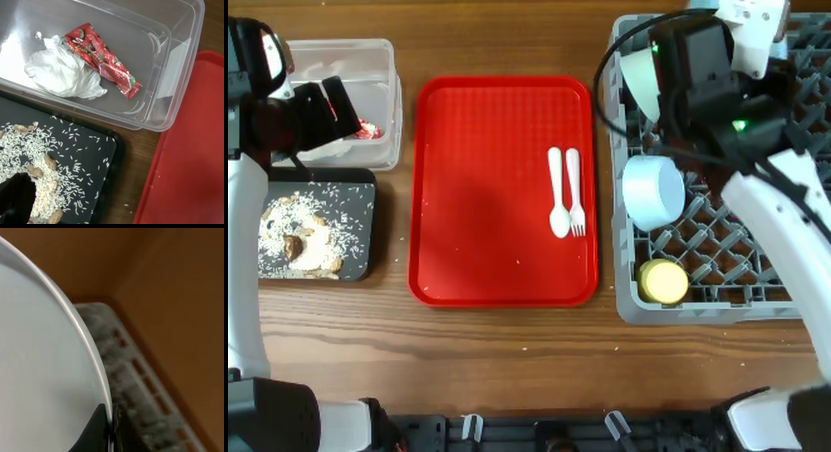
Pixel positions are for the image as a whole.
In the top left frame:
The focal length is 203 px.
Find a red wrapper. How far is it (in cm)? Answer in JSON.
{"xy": [106, 59], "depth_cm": 31.8}
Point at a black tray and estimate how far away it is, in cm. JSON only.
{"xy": [87, 162], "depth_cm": 31.6}
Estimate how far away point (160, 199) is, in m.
0.33
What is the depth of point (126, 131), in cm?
33.1
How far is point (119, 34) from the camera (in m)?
0.34
